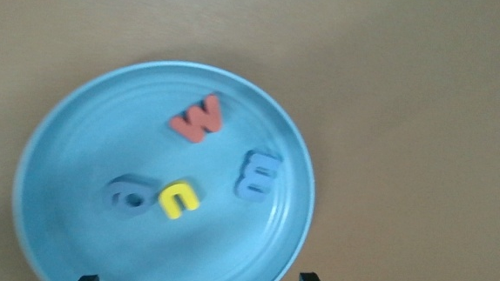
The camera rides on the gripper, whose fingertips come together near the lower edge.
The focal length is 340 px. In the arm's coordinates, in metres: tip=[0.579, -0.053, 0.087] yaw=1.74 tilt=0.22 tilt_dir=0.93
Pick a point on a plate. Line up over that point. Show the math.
Plate: pixel (164, 183)
Where the gripper would land: (188, 207)
Error right in the picture ~ -0.016 m
Error up in the picture ~ 0.018 m
Picture right, in the arm's axes = (cos(yaw), sin(yaw)) = (cos(1.74), sin(1.74)) = (-0.168, 0.986)
Picture up, in the arm's axes = (-sin(yaw), cos(yaw)) = (-0.986, -0.168)
Move = error right * picture right + error up * picture up = -0.016 * (-0.168, 0.986) + 0.018 * (-0.986, -0.168) = (-0.015, -0.019) m
New position = tip + move = (0.579, -0.053) + (-0.015, -0.019) = (0.564, -0.072) m
Length of the move = sqrt((-0.015)**2 + (-0.019)**2) = 0.024 m
Lined up already (within 0.02 m)? 0.024 >= 0.02, so no
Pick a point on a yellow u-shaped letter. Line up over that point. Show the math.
Yellow u-shaped letter: pixel (179, 189)
Where the gripper would land: (188, 207)
Error right in the picture ~ -0.006 m
Error up in the picture ~ 0.015 m
Picture right, in the arm's axes = (cos(yaw), sin(yaw)) = (cos(1.74), sin(1.74)) = (-0.168, 0.986)
Picture up, in the arm's axes = (-sin(yaw), cos(yaw)) = (-0.986, -0.168)
Move = error right * picture right + error up * picture up = -0.006 * (-0.168, 0.986) + 0.015 * (-0.986, -0.168) = (-0.014, -0.008) m
New position = tip + move = (0.579, -0.053) + (-0.014, -0.008) = (0.565, -0.061) m
Length of the move = sqrt((-0.014)**2 + (-0.008)**2) = 0.016 m
Lined up already (within 0.02 m)? 0.016 < 0.02, so yes
